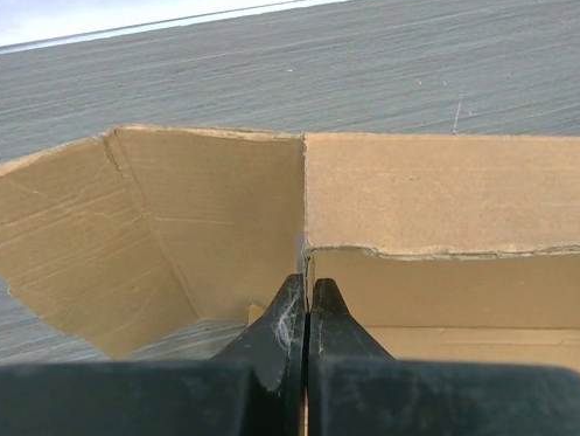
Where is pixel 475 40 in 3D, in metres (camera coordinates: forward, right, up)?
(0.402, 0.165, 0.158)

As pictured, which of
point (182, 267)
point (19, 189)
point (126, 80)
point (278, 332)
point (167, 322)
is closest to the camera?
point (278, 332)

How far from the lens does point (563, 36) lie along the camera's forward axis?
40.3 centimetres

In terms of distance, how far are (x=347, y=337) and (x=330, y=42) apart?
0.357m

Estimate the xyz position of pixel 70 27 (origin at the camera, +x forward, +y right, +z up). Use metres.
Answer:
(0.418, -0.195, 0.170)

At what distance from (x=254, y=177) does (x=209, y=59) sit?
26.5 cm

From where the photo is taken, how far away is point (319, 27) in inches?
16.18

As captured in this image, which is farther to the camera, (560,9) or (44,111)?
(560,9)

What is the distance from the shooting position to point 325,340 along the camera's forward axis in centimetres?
9.2

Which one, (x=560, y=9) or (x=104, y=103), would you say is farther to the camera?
(x=560, y=9)

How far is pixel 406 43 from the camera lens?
401 mm

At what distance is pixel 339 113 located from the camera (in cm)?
36.9

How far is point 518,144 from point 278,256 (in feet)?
0.401

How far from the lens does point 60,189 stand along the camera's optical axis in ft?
0.517

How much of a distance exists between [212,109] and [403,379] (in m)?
0.361

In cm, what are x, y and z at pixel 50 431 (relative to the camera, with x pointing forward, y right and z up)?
(3.2, -1.7, -1.5)

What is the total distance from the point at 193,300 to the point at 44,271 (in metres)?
0.102

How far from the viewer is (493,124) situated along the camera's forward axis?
1.191 ft

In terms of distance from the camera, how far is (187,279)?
0.248m

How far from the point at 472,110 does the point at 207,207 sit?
27.2 centimetres

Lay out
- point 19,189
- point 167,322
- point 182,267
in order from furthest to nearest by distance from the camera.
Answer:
1. point 167,322
2. point 182,267
3. point 19,189

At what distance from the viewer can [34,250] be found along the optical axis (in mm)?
171
